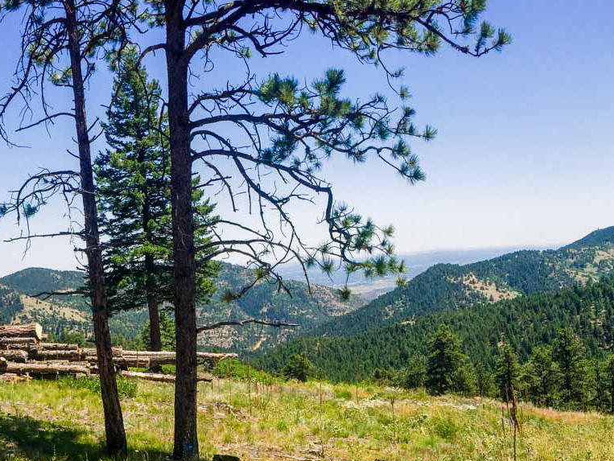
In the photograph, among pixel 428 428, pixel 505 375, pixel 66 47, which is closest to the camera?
pixel 66 47

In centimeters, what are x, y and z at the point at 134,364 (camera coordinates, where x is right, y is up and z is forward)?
(-712, -555, 1981)

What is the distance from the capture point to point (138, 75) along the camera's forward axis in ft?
37.8

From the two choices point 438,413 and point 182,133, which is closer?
point 182,133

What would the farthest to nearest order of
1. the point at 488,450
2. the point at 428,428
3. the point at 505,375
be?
the point at 505,375, the point at 428,428, the point at 488,450

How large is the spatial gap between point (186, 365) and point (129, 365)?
42.7ft

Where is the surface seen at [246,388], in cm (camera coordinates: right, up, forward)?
(-230, -608, 1815)

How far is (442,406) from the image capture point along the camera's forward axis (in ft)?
58.7

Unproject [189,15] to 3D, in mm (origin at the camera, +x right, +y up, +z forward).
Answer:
(-2218, 4053, 9370)

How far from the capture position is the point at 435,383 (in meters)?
63.9

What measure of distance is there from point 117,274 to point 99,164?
6006 millimetres

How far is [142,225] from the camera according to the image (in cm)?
2367

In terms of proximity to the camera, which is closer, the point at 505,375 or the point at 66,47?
the point at 66,47

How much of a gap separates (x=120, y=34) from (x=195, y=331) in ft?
22.6

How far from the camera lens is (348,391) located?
2033 centimetres

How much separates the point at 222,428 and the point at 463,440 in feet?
21.6

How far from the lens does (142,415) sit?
42.8 ft

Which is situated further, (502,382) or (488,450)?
(502,382)

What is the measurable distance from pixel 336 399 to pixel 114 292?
12.7m

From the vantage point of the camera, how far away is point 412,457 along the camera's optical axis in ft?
37.4

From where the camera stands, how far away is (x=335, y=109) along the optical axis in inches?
314

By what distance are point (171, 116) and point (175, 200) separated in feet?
4.99

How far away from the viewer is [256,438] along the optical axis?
12.1 metres
